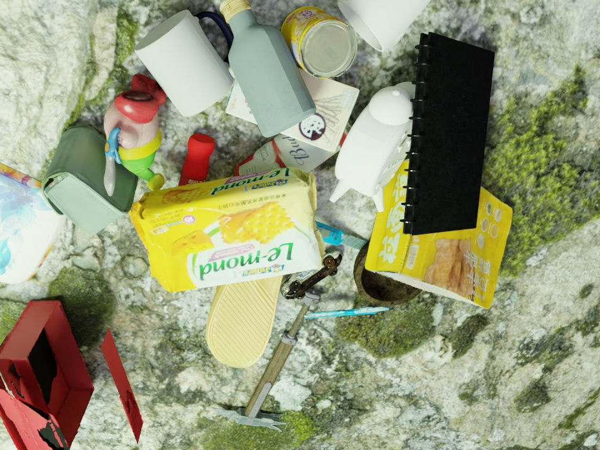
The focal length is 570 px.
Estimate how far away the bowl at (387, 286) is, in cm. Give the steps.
Endpoints: (360, 249), (413, 298)
Real size ≈ 11.1 cm
Size in the image = √((413 - 360)² + (298 - 249)²) = 72 px
Distance = focal length · real size / size in the image = 570 · 11.1 / 72 = 87.9 cm
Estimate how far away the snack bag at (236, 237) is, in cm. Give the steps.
Endpoints: (130, 220), (316, 189)
Real size ≈ 24.6 cm
Size in the image = √((316 - 130)² + (220 - 189)²) = 189 px
Distance = focal length · real size / size in the image = 570 · 24.6 / 189 = 74.2 cm
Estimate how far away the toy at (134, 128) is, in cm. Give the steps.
Endpoints: (153, 79), (150, 189)
Real size ≈ 13.6 cm
Size in the image = √((153 - 150)² + (189 - 79)²) = 110 px
Distance = focal length · real size / size in the image = 570 · 13.6 / 110 = 70.5 cm
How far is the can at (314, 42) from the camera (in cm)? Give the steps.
Endpoints: (282, 35), (356, 35)
Real size ≈ 8.7 cm
Size in the image = 356 - 282 = 74 px
Distance = focal length · real size / size in the image = 570 · 8.7 / 74 = 67.0 cm
